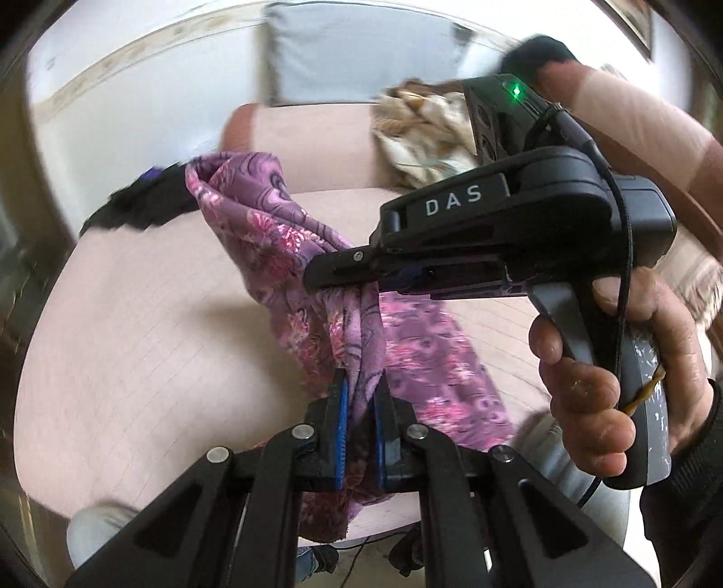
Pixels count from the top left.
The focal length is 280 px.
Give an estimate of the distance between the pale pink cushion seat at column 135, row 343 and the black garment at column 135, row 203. 0.462 m
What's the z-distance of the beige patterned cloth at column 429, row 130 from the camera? 0.586 m
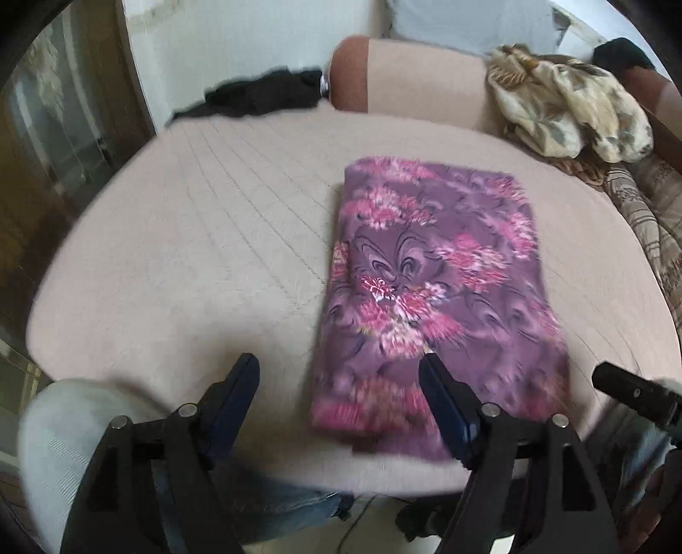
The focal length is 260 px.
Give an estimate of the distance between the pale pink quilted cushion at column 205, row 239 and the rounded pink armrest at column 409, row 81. 0.602 m
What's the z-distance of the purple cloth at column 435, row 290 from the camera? 0.188 m
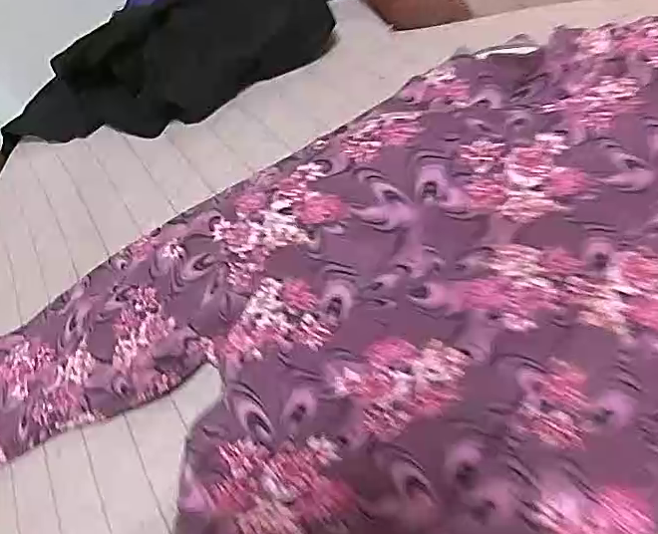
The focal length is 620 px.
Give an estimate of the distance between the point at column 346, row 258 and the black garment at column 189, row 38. 0.300 m
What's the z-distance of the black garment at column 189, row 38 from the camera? 0.531 m
